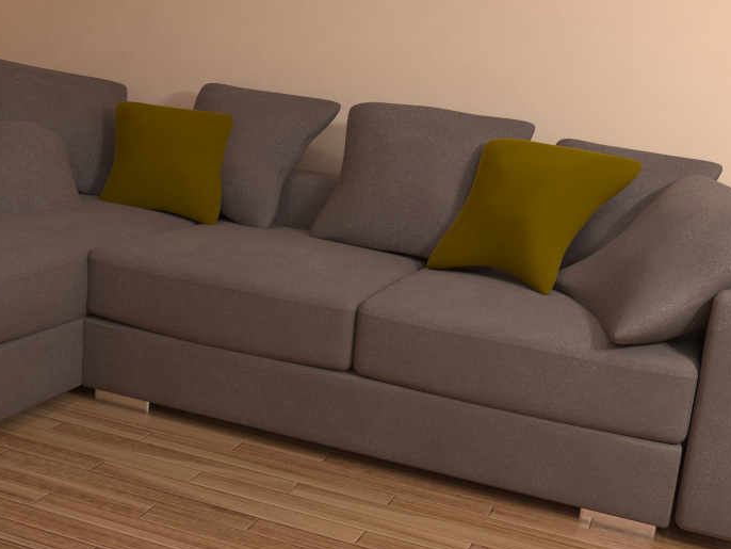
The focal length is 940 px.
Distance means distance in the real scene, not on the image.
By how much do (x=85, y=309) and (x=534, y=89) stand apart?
2.06m

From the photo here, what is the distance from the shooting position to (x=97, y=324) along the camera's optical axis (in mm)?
3298

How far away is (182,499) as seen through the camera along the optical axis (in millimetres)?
2731

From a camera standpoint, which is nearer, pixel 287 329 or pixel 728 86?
pixel 287 329

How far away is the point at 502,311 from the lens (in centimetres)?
290

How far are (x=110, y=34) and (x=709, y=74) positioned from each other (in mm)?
2864

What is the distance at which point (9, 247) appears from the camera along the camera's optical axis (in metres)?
3.09

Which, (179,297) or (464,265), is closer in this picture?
(179,297)

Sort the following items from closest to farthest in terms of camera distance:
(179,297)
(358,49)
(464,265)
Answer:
(179,297)
(464,265)
(358,49)

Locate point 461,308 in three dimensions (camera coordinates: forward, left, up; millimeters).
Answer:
(2909, -298, -105)

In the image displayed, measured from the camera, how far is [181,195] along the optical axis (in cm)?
389

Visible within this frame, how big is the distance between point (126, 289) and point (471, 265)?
1190mm

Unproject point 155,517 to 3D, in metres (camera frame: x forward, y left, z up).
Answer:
(2.62, 0.58, -0.67)

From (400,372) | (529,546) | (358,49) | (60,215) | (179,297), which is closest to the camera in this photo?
(529,546)

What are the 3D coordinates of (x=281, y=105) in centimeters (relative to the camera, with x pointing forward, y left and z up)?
(406, 36, 73)

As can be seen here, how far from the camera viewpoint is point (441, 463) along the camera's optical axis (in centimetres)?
292

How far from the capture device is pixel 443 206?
3510mm

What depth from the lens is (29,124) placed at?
3809mm

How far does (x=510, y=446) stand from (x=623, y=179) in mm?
973

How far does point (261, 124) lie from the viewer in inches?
157

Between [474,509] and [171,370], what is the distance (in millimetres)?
1123

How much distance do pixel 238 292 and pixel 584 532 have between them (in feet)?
4.25

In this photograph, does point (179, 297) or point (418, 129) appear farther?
point (418, 129)
